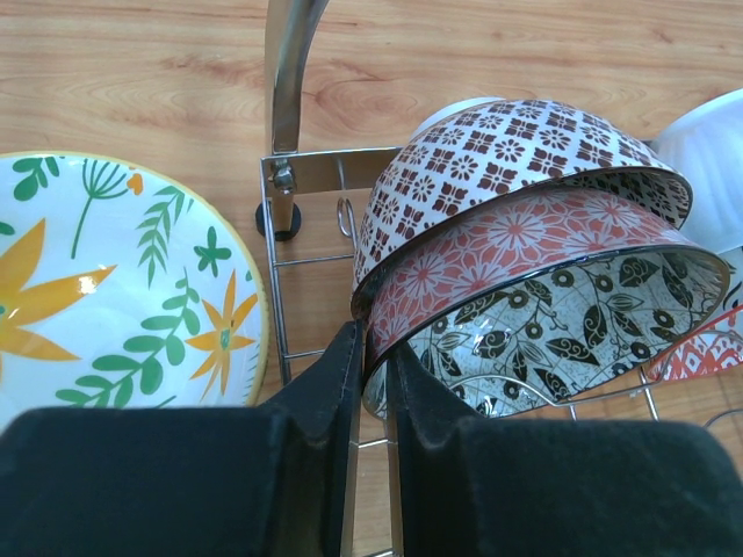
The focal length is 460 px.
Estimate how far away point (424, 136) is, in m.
0.144
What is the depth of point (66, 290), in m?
0.167
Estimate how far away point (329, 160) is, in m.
0.184
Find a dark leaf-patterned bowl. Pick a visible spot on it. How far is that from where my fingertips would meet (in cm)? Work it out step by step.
Where the fingertips would meet: pixel (376, 339), depth: about 14.9 cm
Dark leaf-patterned bowl: pixel (493, 150), depth: about 11.8 cm
Forward = object depth - fingertip depth = 11.8 - 14.9 = -3.1 cm
Right of the fingertips: about 3.1 cm
Down from the fingertips: about -5.3 cm
Distance = sqrt(forward^2 + right^2 + down^2) = sqrt((-3.1)^2 + 3.1^2 + (-5.3)^2) = 6.9 cm
